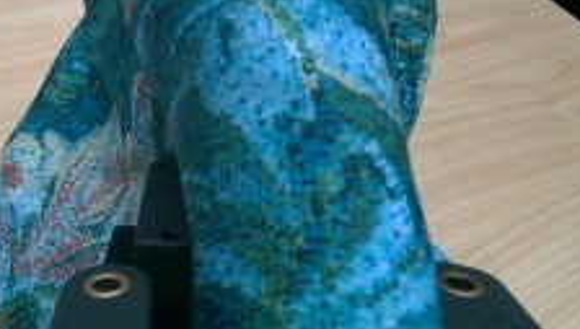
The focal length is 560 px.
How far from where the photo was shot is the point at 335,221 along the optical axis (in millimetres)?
66

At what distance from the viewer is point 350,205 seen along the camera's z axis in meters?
0.067

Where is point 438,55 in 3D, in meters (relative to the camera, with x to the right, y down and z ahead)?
(0.106, -0.079, 0.434)

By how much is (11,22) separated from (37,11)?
21mm

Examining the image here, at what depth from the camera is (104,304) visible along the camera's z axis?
0.069m

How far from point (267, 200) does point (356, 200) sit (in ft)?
0.033

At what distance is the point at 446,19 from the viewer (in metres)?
0.472

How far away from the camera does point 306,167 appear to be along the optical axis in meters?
0.068

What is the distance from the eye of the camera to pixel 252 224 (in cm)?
6.7

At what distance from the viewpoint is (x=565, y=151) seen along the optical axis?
0.395 metres

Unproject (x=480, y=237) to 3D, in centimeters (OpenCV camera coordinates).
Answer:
(10.0, 3.9, 32.6)

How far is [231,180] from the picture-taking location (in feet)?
0.228

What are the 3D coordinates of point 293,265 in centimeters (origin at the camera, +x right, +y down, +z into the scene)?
(0.0, 1.1, 6.4)

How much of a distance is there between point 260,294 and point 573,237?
32.2 centimetres

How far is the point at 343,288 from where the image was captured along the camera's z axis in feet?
0.209
